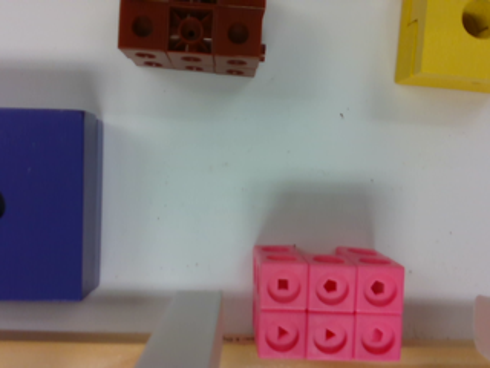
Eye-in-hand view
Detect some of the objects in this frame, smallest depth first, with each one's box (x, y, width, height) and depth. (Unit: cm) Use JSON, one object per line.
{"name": "pink cube block", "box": [256, 253, 52, 58], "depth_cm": 19.2}
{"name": "pink cube block", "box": [305, 255, 52, 58], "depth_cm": 19.3}
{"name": "pink cube block", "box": [348, 251, 56, 63], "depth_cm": 19.4}
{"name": "pink cube block", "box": [256, 310, 50, 49], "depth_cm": 19.4}
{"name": "blue block", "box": [0, 109, 103, 192], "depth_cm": 19.5}
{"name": "pink cube block", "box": [306, 313, 49, 47], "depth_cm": 19.6}
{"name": "pink cube block", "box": [354, 314, 49, 48], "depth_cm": 19.8}
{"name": "yellow block", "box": [395, 0, 95, 92], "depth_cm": 20.1}
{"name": "pink cube block", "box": [253, 245, 44, 42], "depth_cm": 21.6}
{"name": "pink cube block", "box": [335, 247, 49, 12], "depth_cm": 21.9}

